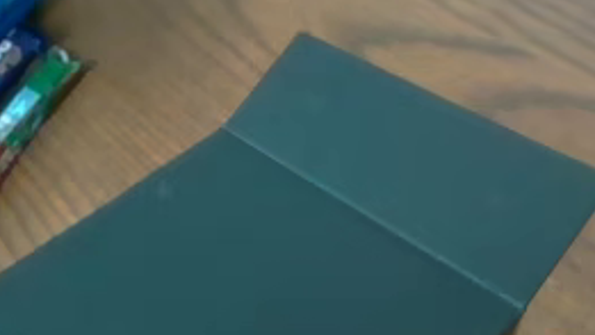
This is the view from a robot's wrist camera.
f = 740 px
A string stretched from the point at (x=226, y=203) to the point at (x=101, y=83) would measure 155 millimetres.
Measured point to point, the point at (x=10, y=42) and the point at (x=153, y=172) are 179 millimetres apart.
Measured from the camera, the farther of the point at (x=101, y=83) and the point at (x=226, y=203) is the point at (x=101, y=83).
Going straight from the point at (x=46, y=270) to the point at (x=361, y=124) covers 187 millimetres.
